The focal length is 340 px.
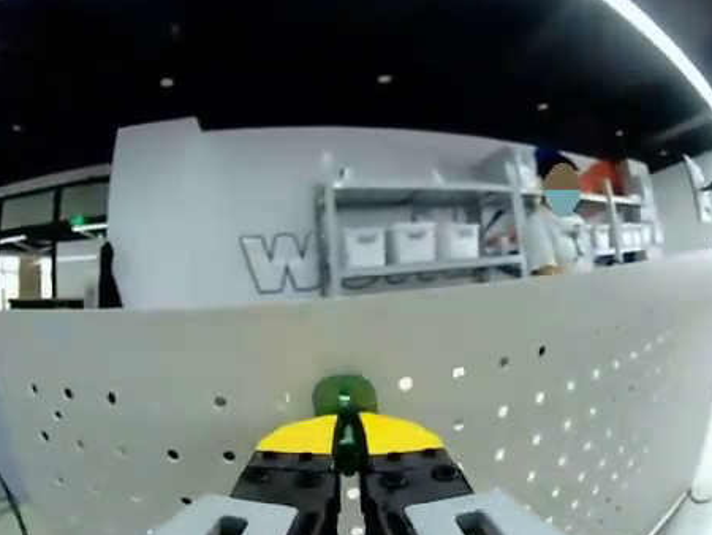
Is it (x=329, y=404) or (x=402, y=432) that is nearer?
(x=402, y=432)

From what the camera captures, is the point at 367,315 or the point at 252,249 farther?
the point at 252,249

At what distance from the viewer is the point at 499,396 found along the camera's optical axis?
0.478 ft

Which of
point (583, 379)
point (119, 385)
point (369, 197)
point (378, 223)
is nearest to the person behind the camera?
point (119, 385)

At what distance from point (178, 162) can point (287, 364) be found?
2790 mm

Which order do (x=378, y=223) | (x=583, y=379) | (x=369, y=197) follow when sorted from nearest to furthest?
(x=583, y=379)
(x=369, y=197)
(x=378, y=223)

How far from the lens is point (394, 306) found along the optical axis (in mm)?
138

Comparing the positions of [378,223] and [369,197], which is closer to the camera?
[369,197]

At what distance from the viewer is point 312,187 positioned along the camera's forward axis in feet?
8.849

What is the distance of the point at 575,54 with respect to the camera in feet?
6.194

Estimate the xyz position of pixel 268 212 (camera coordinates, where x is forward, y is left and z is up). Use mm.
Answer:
(2600, 700, 434)

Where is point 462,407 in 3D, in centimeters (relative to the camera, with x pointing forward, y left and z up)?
(14.1, -5.0, -6.5)

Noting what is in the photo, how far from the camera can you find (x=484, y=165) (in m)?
2.848

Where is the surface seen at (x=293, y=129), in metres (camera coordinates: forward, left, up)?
(2.700, 0.534, 1.194)

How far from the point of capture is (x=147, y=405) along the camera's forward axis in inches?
4.45

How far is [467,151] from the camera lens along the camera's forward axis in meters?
3.035

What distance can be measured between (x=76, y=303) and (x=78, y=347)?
9.374ft

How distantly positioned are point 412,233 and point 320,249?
82.3cm

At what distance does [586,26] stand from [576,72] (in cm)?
55.4

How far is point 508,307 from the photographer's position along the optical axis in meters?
0.150

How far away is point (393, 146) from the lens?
2.862m

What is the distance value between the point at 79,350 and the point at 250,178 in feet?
8.837

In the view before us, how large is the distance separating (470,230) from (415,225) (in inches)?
16.88
